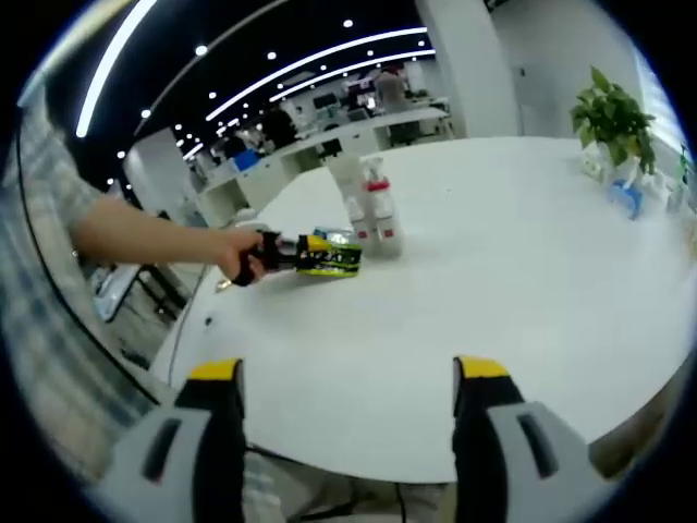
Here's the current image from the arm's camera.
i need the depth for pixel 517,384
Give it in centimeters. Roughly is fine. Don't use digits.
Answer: eighteen centimetres
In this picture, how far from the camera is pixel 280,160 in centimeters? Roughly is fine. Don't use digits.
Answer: two hundred forty-nine centimetres
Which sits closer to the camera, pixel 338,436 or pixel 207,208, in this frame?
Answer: pixel 338,436
